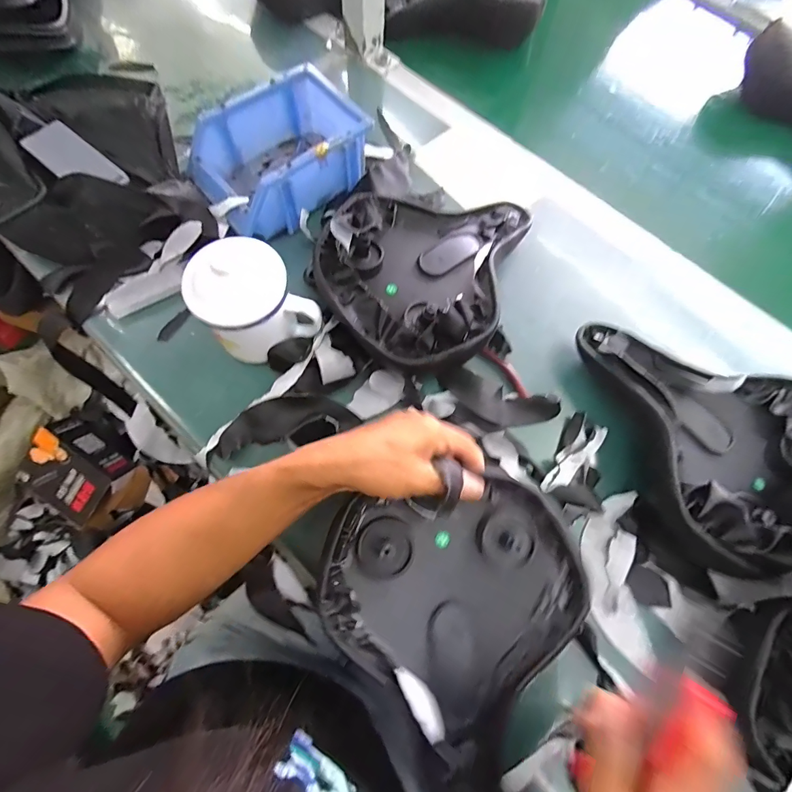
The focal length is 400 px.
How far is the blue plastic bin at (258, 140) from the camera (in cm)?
44.5
